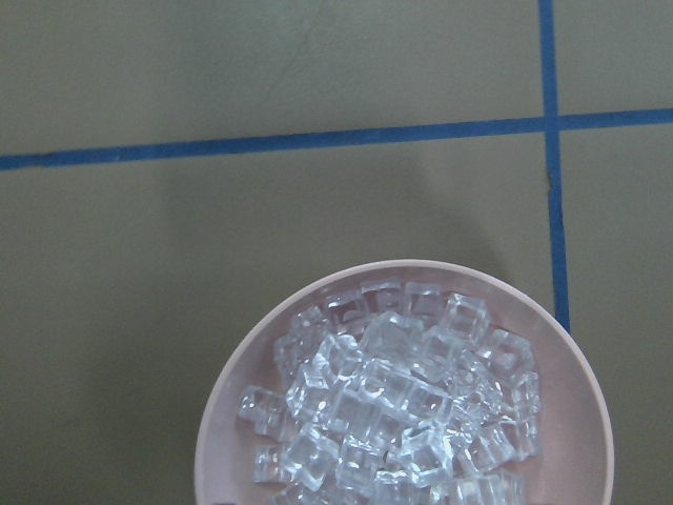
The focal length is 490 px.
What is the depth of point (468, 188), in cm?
32.7
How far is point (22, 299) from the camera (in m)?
0.321
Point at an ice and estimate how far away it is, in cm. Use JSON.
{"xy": [309, 458], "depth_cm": 26.7}
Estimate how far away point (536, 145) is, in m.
0.328
